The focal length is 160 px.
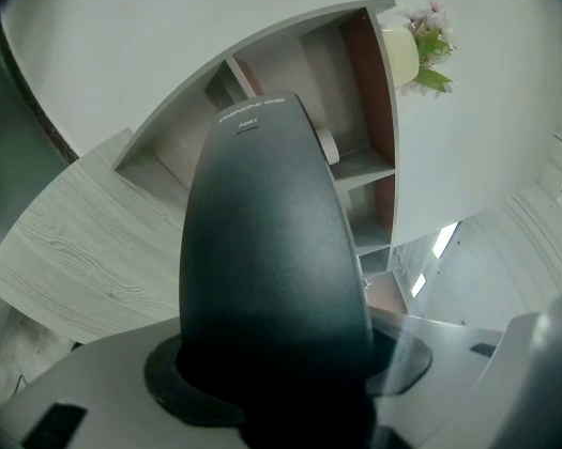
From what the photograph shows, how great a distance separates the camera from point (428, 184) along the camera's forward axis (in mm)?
470

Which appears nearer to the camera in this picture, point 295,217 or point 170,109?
point 295,217

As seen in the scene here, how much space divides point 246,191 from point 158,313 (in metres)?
0.371

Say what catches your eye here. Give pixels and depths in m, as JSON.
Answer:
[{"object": "telephone", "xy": [270, 241], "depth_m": 0.072}]

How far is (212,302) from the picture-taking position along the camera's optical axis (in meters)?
0.067

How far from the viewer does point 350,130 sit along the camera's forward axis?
352 millimetres

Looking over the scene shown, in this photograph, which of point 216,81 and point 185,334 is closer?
point 185,334

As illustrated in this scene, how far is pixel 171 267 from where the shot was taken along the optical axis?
348 millimetres

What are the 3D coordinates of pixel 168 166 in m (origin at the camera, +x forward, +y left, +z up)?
(0.411, 0.331, 0.171)

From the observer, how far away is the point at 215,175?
94mm

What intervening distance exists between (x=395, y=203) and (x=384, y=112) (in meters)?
0.226

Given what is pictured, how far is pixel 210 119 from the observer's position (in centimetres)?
33.1

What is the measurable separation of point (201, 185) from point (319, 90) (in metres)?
0.359

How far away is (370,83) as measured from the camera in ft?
0.722

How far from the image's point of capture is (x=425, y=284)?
284.2 centimetres

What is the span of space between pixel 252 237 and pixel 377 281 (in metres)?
5.194

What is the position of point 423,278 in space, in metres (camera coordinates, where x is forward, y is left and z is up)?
(2.853, -3.267, -1.258)

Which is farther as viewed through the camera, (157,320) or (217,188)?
(157,320)
